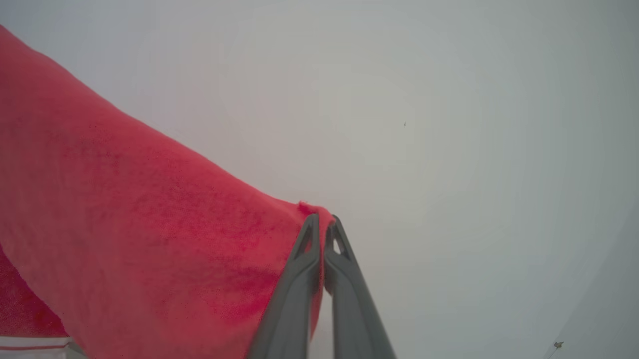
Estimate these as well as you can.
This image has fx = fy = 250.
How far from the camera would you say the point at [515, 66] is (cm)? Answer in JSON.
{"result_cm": 38.0}
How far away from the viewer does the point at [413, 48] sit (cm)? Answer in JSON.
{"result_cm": 38.3}
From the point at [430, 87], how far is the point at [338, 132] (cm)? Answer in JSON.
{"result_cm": 16.1}
